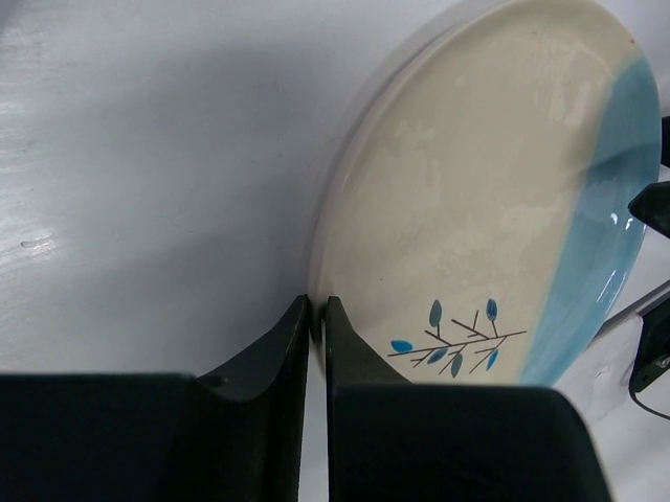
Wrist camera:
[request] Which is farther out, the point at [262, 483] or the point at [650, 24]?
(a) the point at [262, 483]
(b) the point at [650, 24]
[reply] b
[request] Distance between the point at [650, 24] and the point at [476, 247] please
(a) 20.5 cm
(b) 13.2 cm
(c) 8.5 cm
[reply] b
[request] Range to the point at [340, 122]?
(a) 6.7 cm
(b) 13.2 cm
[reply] b
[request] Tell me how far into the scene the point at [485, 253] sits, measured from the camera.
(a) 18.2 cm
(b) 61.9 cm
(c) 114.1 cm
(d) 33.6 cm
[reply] a
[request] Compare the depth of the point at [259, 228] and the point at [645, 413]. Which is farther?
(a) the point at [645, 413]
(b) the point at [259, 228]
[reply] a
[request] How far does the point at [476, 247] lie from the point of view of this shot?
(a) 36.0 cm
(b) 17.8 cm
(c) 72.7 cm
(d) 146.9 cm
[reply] b
